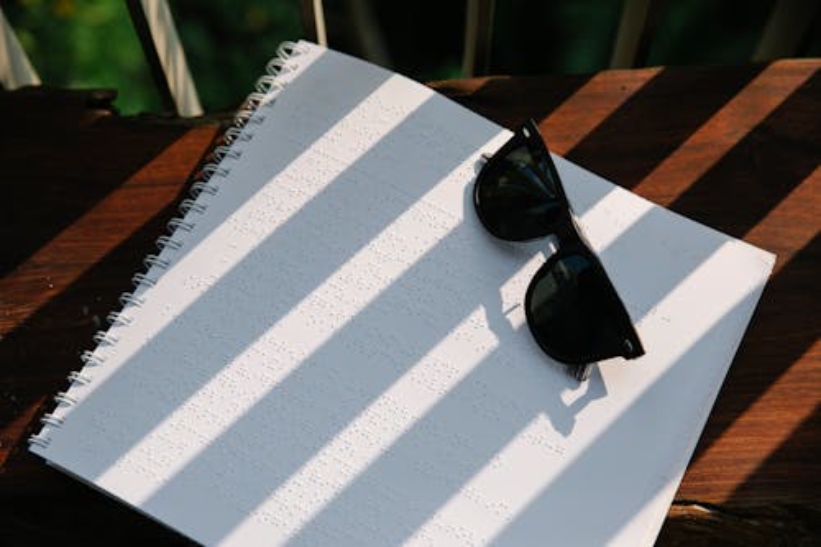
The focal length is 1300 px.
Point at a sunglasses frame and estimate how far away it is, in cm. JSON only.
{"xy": [565, 248], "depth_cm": 69.3}
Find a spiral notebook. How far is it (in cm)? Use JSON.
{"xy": [391, 339], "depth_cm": 70.5}
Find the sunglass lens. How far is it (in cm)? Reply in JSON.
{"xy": [578, 312], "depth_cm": 69.0}
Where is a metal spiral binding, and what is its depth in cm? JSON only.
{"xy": [183, 222], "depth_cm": 72.2}
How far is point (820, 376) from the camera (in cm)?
71.1
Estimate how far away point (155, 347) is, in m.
0.701
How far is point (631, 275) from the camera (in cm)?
71.5
